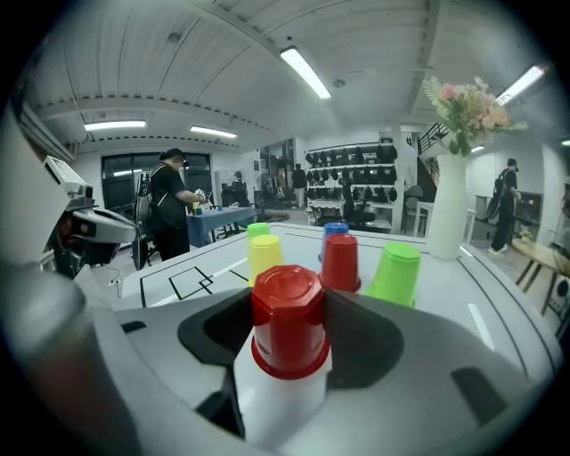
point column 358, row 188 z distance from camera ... 262.4 cm
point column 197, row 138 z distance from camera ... 335.5 cm
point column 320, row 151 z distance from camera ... 284.8 cm
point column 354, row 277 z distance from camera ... 18.0 cm
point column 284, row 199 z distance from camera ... 488.0 cm
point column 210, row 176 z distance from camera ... 442.5 cm
